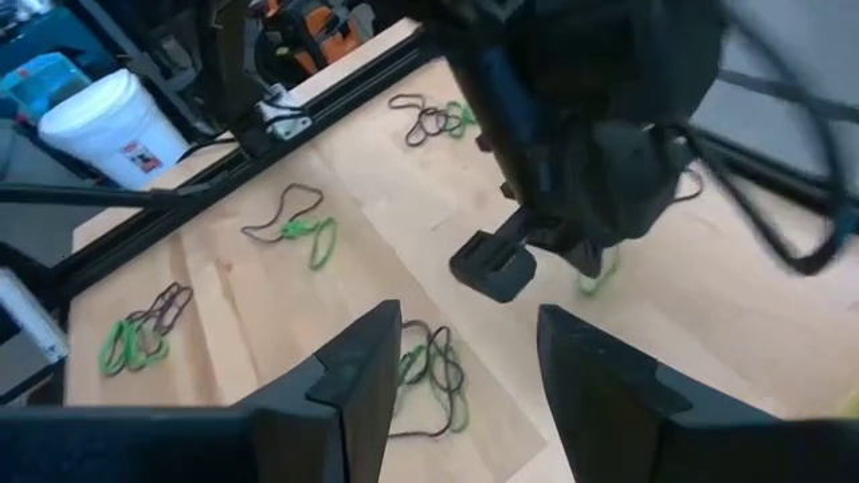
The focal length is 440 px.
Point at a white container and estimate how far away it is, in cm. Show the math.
Location: (105, 126)
Endpoints: (82, 160), (155, 104)
Apparent span = √((155 − 82)² + (160 − 104)²) = 92 px
Real span ≈ 41.0 cm
Depth = focal length × real span / apparent span = 440 × 41.0 / 92 = 196.1 cm
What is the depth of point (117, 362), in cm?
52.5
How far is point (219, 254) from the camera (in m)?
0.589
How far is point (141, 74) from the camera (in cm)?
224.5
